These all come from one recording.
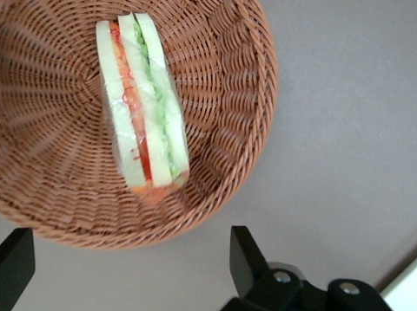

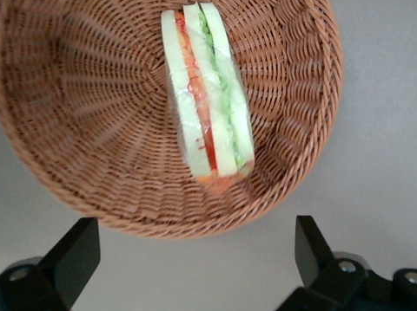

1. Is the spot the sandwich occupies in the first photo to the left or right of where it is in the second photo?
left
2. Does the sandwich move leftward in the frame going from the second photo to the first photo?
yes
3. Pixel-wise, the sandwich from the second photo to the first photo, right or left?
left
